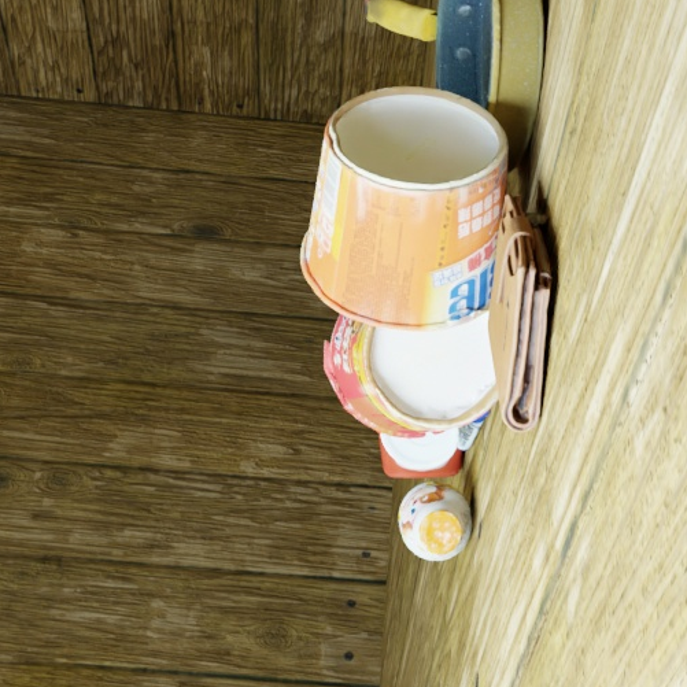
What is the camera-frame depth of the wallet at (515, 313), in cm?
77.9
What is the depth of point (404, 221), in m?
0.803
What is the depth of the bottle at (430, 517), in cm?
107.1
